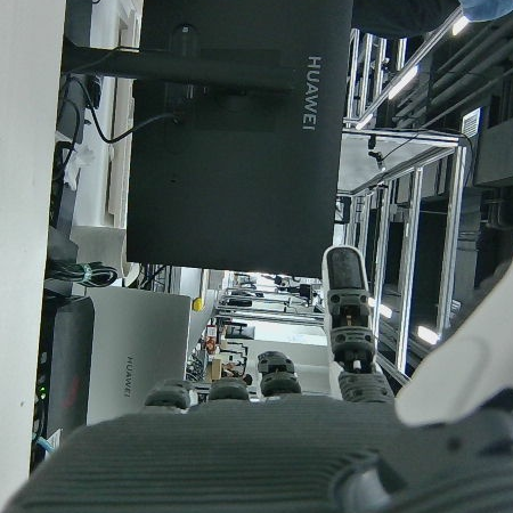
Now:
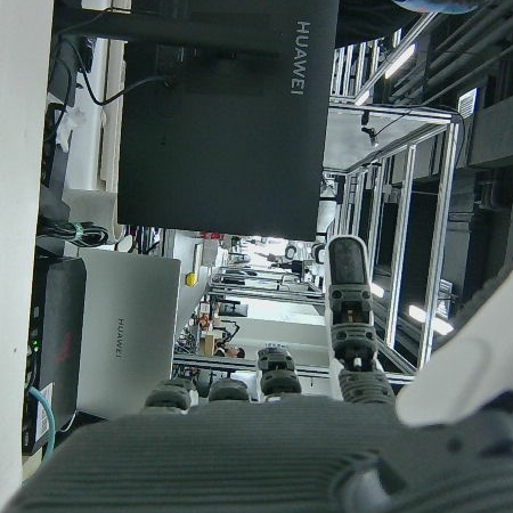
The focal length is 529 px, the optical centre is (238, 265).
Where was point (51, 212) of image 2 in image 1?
[59, 253]
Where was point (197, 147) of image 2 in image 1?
[207, 184]
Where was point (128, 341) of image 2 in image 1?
[137, 380]
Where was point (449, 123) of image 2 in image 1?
[457, 146]
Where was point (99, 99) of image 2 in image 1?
[107, 137]
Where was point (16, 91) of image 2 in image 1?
[24, 139]
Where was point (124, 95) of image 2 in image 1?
[133, 133]
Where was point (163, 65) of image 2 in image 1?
[172, 102]
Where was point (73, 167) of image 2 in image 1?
[81, 203]
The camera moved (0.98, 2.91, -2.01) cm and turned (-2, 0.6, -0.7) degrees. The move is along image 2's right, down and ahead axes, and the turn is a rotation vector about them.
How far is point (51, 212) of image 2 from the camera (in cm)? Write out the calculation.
Same point in image 1: (59, 253)
Lens distortion: small
Without the rotation = (59, 253) rotated by (2, -0.6, 0.7) degrees = (53, 232)
Parallax in y = 232 - 212 = 20 px
Pixels from centre = 232 - 265 = -33 px
Depth = (focal length × move down - pixels from centre × move ahead) / parallax = (529 × 2.91 - (-33) × (-2.01)) / 20 = (1539.39 - 66.33) / 20 = 1473.06 / 20 = 73.7 cm
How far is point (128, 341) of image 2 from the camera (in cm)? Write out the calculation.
Same point in image 1: (137, 380)
Lens distortion: small
Without the rotation = (137, 380) rotated by (2, -0.6, 0.7) degrees = (131, 360)
Parallax in y = 360 - 341 = 19 px
Pixels from centre = 360 - 265 = 95 px
Depth = (focal length × move down - pixels from centre × move ahead) / parallax = (529 × 2.91 - 95 × (-2.01)) / 19 = (1539.39 - (-190.95)) / 19 = 1730.34 / 19 = 91.1 cm
